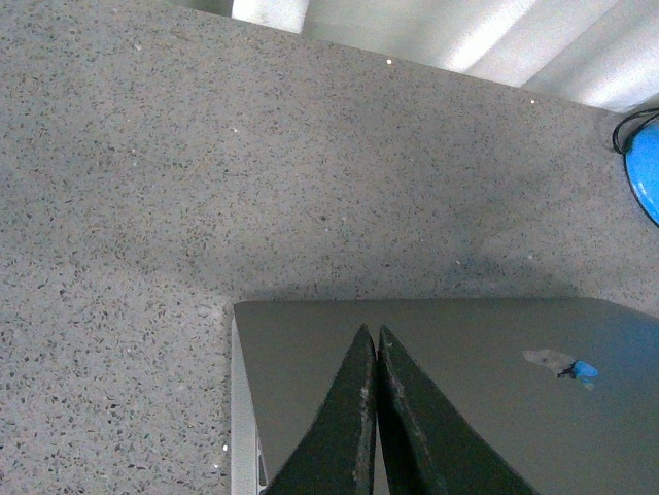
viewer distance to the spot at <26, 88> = 25 cm
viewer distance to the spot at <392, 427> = 8 cm
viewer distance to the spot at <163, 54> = 29 cm
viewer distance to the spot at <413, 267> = 30 cm
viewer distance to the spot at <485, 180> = 35 cm
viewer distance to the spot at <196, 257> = 25 cm
